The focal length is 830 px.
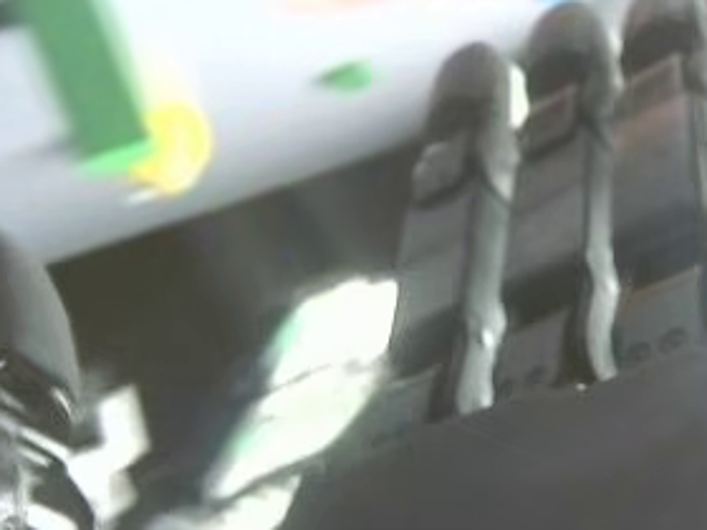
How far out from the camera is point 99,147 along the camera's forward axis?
0.949 ft

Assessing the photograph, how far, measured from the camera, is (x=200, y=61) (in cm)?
41.8

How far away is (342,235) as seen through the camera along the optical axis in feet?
2.87

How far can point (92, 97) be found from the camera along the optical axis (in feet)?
0.95
